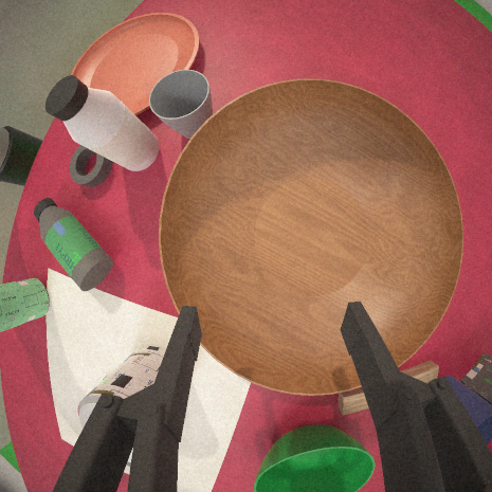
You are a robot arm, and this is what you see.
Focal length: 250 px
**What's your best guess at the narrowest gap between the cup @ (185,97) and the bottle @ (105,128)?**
~1.8 centimeters

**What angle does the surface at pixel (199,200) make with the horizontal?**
~48°

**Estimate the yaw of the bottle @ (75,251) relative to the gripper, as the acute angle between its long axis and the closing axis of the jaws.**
~42°

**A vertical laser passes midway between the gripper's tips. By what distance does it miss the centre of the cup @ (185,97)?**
~16.9 centimeters

